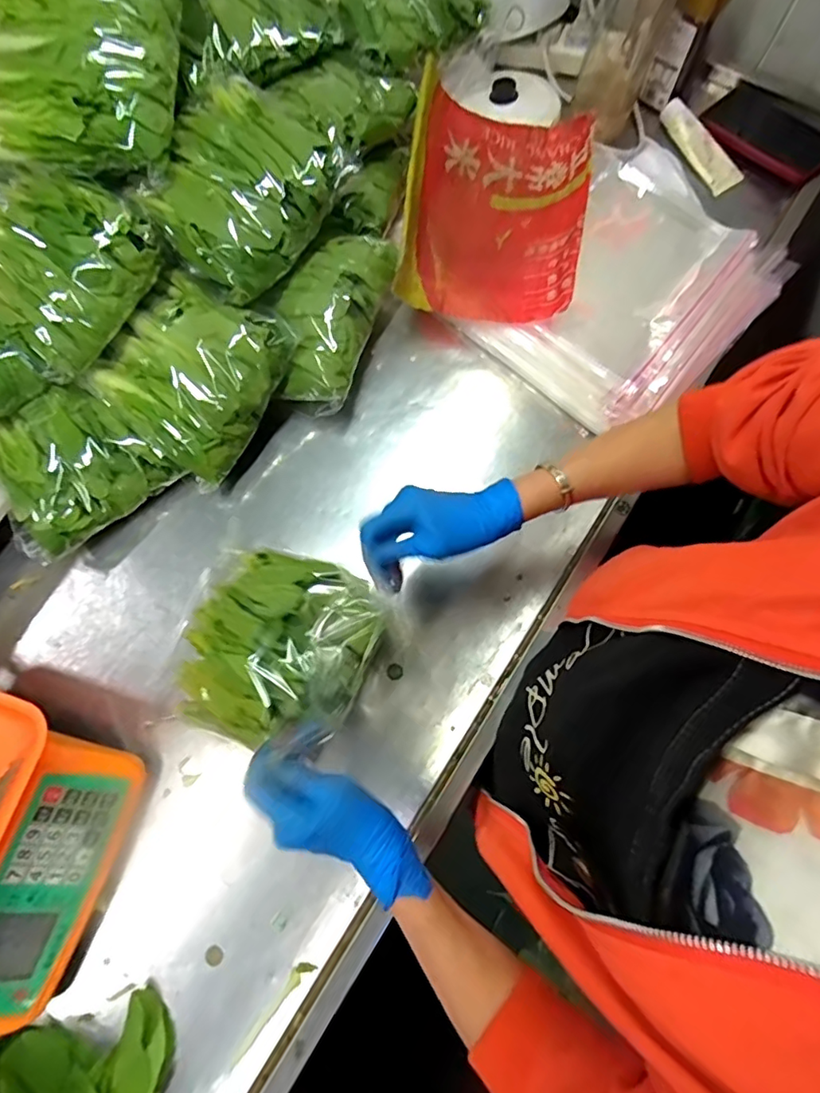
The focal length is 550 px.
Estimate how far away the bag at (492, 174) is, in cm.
62.5
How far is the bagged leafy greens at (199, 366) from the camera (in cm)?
58.1
